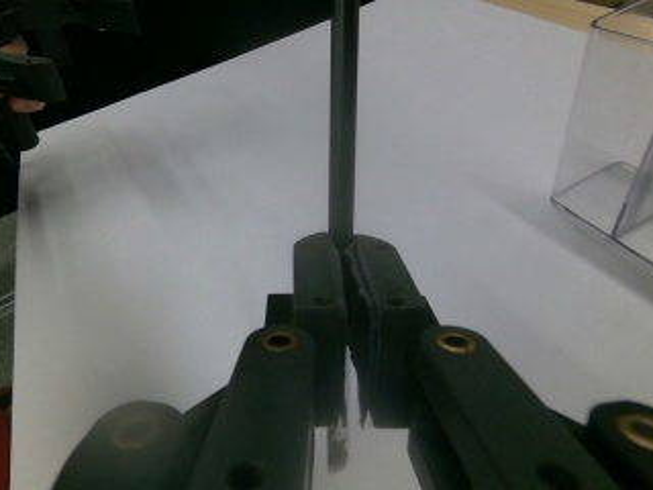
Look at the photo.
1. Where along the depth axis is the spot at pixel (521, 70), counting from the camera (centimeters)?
37.1 centimeters
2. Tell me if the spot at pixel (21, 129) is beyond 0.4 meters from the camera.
Nope
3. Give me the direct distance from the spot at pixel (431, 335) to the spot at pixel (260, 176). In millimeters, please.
278 millimeters
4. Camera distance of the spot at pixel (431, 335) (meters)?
0.071 meters
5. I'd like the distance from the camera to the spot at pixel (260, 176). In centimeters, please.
33.3 centimeters
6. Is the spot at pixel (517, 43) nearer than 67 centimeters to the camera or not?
Yep
